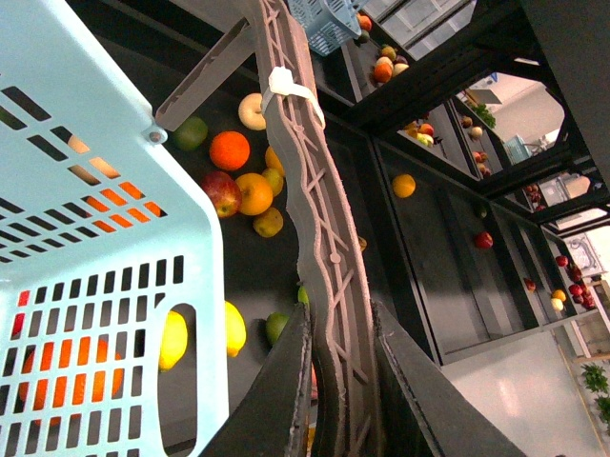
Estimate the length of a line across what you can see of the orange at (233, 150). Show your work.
Actual size ≈ 7.4 cm
Endpoints: (210, 150), (249, 150)
Apparent size = 249 − 210 = 39 px
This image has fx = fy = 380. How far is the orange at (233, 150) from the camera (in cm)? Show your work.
Distance from the camera = focal length × actual size / apparent size = 380 × 7.4 / 39 = 72.1 cm
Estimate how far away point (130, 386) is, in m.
0.27
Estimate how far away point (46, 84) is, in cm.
19.0
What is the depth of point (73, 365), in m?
0.28
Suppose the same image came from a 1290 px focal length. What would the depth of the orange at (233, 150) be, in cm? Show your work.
Distance from the camera = focal length × actual size / apparent size = 1290 × 7.4 / 39 = 244.8 cm
